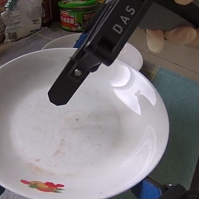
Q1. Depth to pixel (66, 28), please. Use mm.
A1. 498 millimetres

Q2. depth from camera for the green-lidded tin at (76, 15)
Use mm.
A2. 465 millimetres

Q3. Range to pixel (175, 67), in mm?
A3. 404 millimetres

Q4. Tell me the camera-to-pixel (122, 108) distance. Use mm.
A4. 189 millimetres

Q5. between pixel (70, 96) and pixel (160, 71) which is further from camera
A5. pixel (160, 71)

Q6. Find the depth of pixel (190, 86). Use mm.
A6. 347 millimetres

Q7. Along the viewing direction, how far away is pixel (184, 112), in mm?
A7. 292 millimetres

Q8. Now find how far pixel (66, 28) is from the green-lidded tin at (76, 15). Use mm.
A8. 51 millimetres

